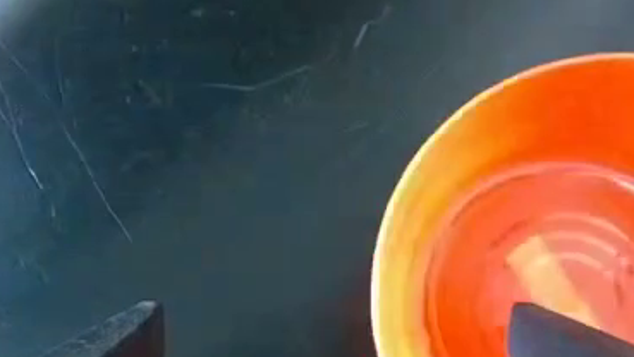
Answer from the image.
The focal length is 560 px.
Input: What is the Euclidean distance from the gripper fingertips to the small orange-red bowl at pixel [576, 260]? [cm] Number only.
Output: 9.1
